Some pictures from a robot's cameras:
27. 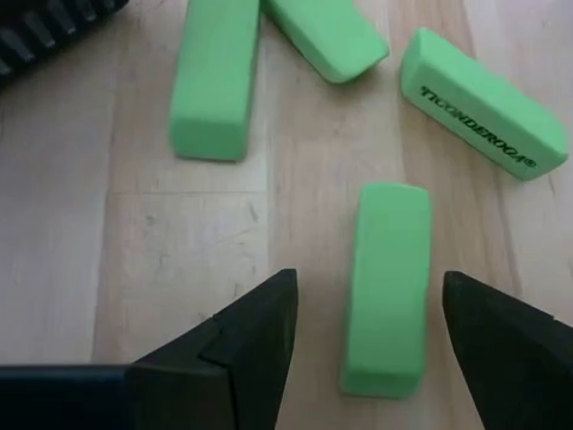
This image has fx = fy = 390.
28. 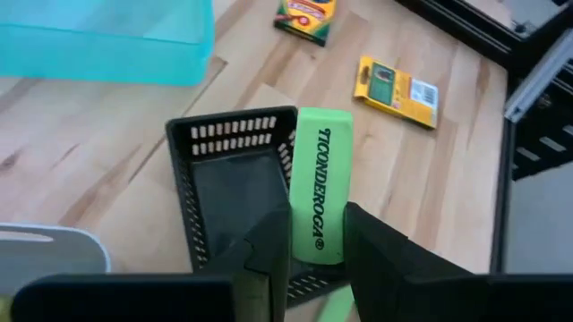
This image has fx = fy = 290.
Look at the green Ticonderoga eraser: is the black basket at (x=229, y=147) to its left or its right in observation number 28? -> left
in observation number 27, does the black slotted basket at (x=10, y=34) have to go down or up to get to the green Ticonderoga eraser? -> down
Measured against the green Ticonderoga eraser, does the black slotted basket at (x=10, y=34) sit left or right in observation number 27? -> left
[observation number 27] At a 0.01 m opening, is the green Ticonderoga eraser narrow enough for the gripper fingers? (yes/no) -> no
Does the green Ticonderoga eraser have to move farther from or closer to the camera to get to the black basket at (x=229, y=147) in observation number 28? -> farther
